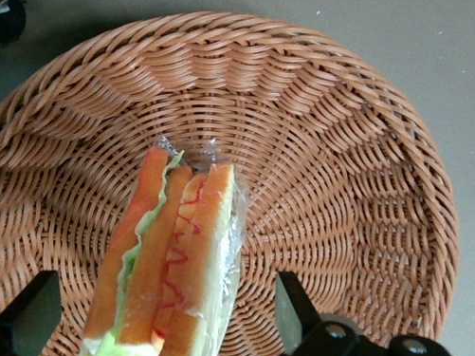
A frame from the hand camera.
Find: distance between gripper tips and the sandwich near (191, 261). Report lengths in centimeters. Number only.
1.8
